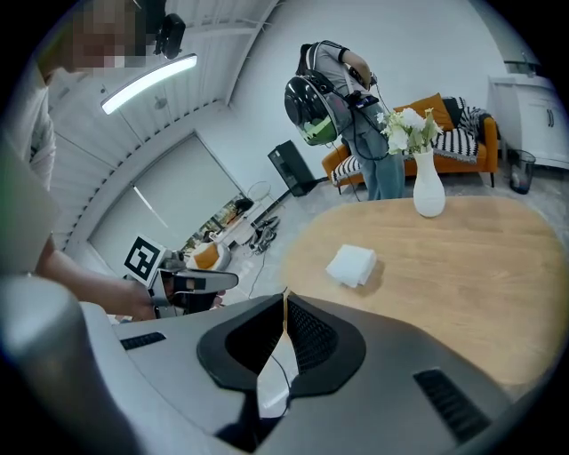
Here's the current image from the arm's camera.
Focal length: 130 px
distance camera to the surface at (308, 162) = 237cm
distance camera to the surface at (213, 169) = 254cm
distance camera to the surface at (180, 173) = 220cm
